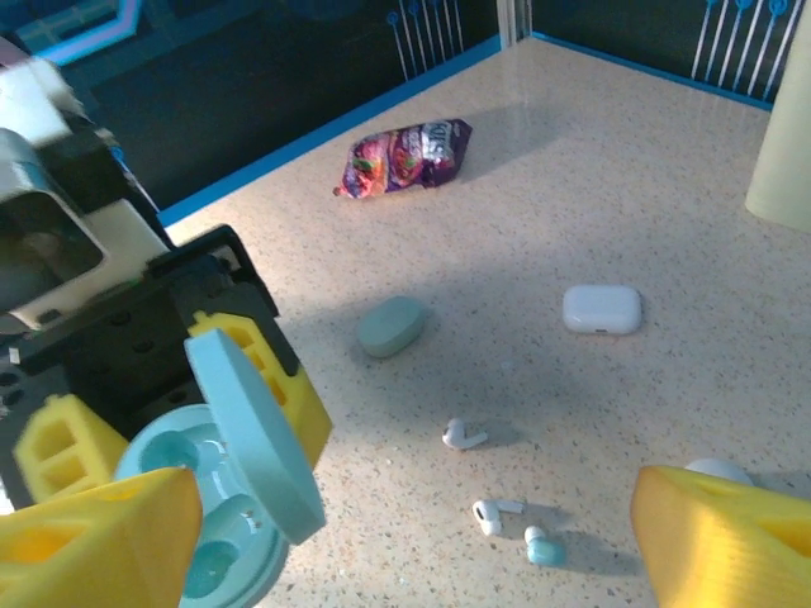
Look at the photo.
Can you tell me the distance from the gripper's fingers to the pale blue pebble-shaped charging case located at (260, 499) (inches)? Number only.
1.3

